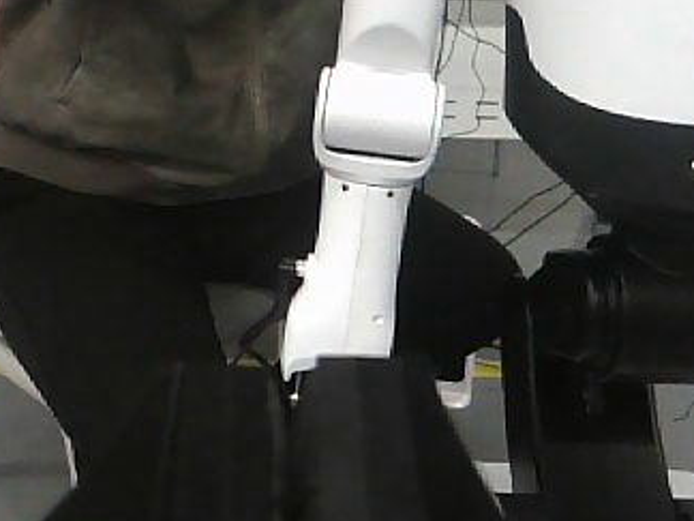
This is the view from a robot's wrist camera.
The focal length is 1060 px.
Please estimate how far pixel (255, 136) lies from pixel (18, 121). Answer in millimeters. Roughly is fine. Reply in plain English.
In the real scene, pixel (255, 136) and pixel (18, 121) are separated by 269 mm, point to point.
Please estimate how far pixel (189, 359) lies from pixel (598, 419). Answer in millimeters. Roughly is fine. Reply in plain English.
In the real scene, pixel (189, 359) and pixel (598, 419) are separated by 415 mm, point to point.
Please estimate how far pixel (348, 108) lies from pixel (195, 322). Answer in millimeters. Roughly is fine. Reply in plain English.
In the real scene, pixel (348, 108) and pixel (195, 322) are separated by 480 mm, point to point.
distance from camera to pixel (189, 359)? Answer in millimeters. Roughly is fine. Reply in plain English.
In this image, the depth of pixel (189, 359) is roughly 1111 mm.
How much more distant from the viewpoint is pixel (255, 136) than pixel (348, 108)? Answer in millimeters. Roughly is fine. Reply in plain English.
The range offset of pixel (255, 136) beyond pixel (348, 108) is 362 mm.
